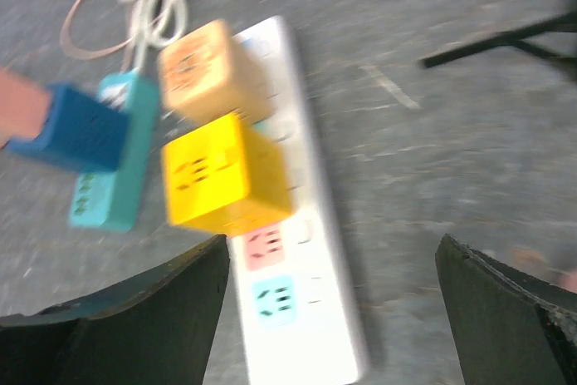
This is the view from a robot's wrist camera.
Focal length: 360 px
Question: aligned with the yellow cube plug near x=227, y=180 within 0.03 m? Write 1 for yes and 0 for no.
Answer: 0

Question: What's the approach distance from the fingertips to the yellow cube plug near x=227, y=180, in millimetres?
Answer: Approximately 62 mm.

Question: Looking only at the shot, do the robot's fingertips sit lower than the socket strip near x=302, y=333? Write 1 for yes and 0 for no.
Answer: 0.

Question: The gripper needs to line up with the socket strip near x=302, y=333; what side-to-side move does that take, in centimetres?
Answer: About 2.1 cm left.

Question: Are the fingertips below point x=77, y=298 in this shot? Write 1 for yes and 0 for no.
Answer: 0.

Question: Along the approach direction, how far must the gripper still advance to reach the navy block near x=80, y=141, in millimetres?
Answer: 142 mm or so.

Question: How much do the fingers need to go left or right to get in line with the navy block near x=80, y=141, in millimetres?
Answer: Best guess: 210 mm left.

